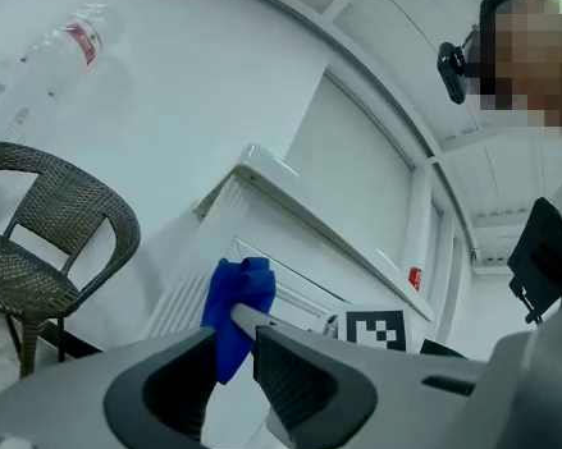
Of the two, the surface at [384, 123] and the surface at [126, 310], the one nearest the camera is the surface at [126, 310].
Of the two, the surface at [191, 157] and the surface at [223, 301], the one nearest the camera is the surface at [223, 301].
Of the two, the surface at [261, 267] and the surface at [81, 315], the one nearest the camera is the surface at [261, 267].
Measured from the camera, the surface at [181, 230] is 69.0 cm away.
